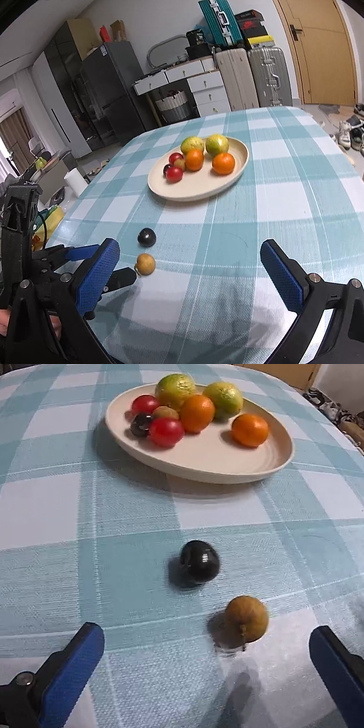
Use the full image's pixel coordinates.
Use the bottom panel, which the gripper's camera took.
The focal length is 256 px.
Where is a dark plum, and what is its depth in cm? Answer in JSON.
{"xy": [200, 558], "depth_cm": 17.1}
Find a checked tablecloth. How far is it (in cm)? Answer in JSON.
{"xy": [5, 550], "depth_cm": 16.0}
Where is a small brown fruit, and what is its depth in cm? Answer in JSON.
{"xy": [246, 618], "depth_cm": 15.5}
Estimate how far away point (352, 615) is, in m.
0.202
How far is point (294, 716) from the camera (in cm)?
14.4
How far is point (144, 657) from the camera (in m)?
0.149
